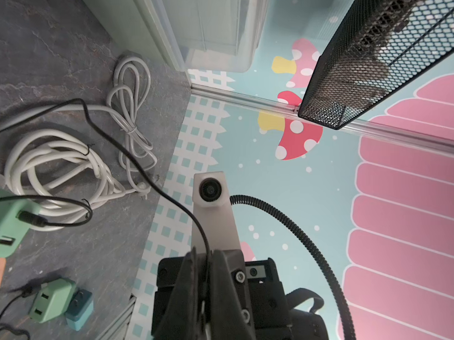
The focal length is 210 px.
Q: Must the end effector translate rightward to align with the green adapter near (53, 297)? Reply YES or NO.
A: NO
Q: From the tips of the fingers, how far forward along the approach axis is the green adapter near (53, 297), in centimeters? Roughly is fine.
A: 11cm
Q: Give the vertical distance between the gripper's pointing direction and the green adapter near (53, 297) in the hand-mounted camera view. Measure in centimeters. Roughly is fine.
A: Down 22cm
